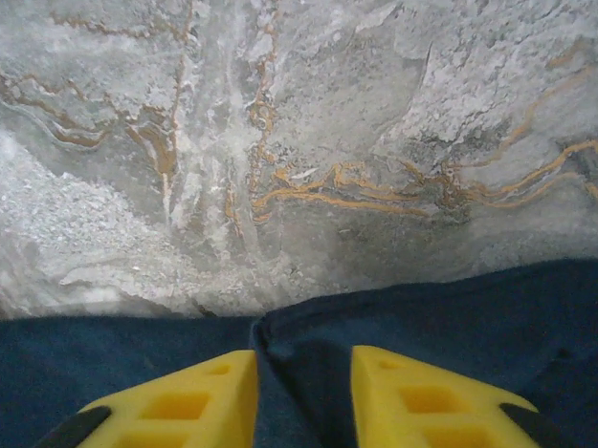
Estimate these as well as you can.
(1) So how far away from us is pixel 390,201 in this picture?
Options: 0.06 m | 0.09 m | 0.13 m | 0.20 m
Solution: 0.13 m
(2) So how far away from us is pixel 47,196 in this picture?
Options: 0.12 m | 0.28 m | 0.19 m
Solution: 0.19 m
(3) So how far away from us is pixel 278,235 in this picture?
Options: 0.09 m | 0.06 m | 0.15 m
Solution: 0.15 m
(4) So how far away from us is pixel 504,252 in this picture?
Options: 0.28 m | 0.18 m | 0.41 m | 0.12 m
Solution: 0.12 m
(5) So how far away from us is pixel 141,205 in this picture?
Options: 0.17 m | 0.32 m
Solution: 0.17 m
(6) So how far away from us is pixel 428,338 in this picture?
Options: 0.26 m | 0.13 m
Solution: 0.13 m
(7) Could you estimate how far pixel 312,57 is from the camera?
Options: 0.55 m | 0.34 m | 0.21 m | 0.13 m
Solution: 0.13 m
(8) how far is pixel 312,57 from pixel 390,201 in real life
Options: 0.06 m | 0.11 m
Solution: 0.06 m
